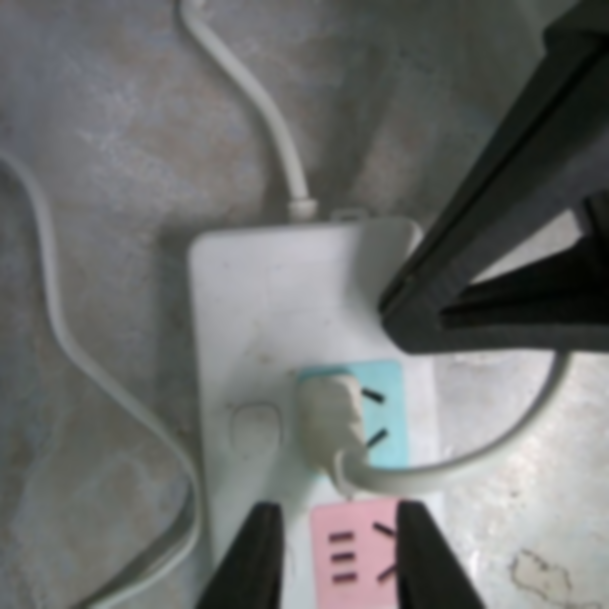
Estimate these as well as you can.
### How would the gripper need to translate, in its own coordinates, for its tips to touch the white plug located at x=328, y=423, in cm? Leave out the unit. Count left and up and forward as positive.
[+0.3, +1.0, +2.0]

